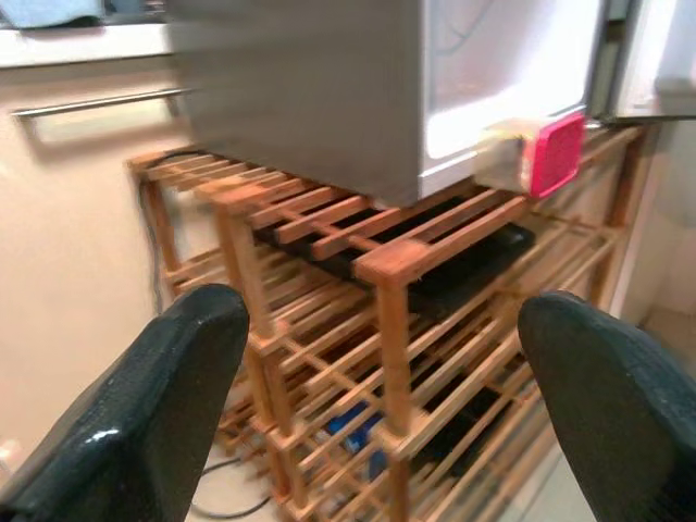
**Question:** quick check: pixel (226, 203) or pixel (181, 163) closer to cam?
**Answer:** pixel (226, 203)

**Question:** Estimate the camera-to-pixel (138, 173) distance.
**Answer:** 603 mm from the camera.

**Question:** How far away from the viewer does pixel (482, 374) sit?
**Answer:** Looks like 477 mm.

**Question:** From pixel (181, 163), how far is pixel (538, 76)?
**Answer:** Approximately 513 mm.

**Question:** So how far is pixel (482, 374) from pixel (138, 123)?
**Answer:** About 550 mm.

